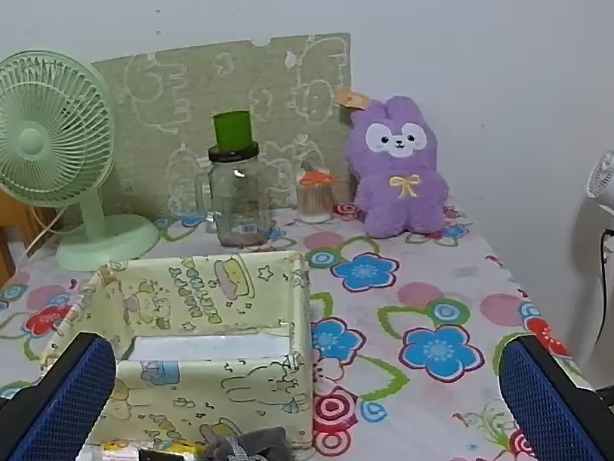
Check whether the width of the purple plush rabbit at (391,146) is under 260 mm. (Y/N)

Y

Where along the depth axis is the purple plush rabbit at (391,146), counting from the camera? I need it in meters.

approx. 0.662 m

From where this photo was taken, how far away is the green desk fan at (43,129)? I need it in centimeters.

approx. 50.5 cm

